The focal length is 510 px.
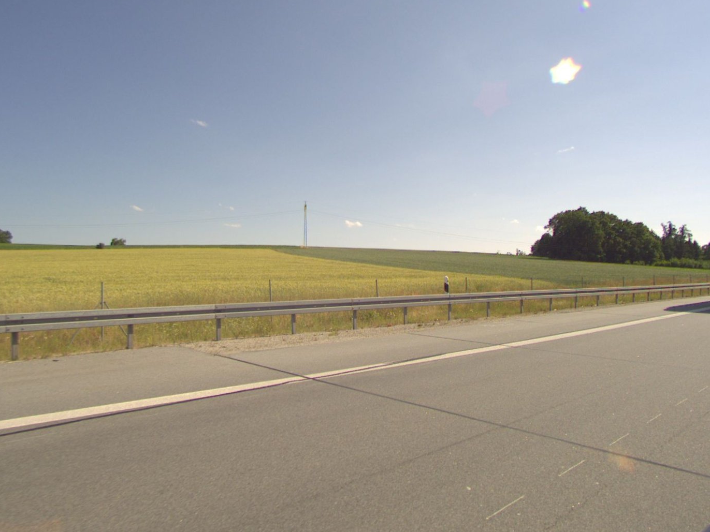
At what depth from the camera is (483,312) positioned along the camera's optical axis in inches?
759

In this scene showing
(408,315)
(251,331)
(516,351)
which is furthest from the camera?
(408,315)

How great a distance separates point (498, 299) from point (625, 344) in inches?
291

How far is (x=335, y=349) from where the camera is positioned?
9506 mm

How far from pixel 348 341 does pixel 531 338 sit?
3.99 m

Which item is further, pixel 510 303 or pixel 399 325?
pixel 510 303

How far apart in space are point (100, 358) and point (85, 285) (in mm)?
22082

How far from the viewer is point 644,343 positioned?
1085 cm

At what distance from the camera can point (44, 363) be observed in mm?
7684

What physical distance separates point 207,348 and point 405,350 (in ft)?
12.1

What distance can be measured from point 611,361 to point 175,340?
880cm

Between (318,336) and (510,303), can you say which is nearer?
(318,336)

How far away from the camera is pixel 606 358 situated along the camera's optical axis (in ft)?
29.1

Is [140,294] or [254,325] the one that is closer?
[254,325]

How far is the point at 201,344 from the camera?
9.81 metres

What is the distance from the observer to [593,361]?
8.62 m

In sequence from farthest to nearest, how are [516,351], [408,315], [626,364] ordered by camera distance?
1. [408,315]
2. [516,351]
3. [626,364]

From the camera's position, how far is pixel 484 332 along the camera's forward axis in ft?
40.3

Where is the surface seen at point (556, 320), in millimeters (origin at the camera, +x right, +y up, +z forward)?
(5793, -1515, 15353)

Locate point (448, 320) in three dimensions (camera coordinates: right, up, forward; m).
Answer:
(2.76, -1.56, 15.67)

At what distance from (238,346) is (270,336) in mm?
2016

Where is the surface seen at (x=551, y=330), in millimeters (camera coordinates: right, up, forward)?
(4703, -1505, 12810)

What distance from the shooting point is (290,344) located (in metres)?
10.2
